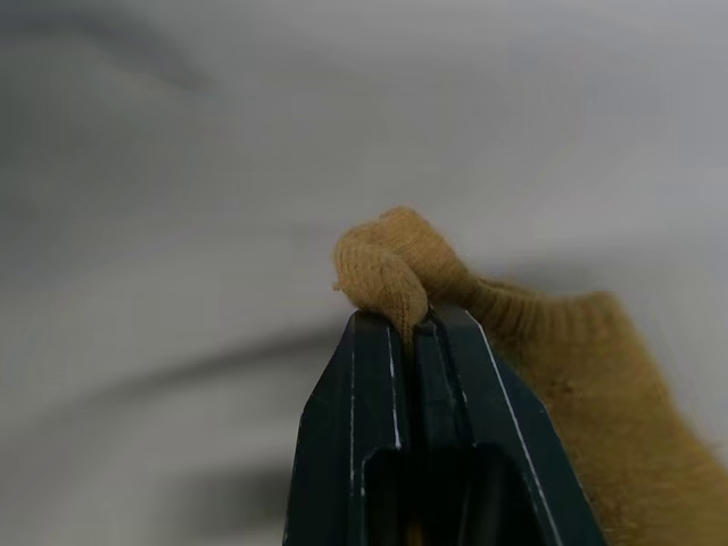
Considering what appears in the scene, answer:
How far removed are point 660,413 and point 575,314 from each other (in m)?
0.024

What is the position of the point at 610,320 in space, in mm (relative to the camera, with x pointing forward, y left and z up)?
(96, -54, -10)

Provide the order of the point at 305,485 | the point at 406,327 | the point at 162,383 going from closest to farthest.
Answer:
the point at 305,485 < the point at 406,327 < the point at 162,383

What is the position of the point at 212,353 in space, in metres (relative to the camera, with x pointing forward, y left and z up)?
(0.117, 0.038, -0.021)

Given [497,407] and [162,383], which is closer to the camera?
[497,407]

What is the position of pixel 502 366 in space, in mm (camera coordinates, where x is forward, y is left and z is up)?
(67, -22, -14)

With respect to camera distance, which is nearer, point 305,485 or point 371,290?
point 305,485

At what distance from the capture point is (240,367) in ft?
0.371

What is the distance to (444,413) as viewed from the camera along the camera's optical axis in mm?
61

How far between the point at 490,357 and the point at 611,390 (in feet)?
0.131

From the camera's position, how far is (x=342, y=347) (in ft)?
0.236

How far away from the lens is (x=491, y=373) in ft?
0.216

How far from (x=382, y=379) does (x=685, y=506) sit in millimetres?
60

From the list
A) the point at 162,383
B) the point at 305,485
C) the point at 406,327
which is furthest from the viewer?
the point at 162,383

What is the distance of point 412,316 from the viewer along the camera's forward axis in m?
0.078

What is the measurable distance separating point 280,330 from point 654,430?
0.085 meters

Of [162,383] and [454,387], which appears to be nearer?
[454,387]

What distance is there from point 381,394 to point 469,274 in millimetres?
45

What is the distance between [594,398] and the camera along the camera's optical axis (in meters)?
0.090

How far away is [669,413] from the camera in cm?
8.7

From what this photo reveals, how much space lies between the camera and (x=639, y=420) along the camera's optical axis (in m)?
0.087

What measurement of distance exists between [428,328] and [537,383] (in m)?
0.034

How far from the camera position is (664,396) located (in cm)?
8.9
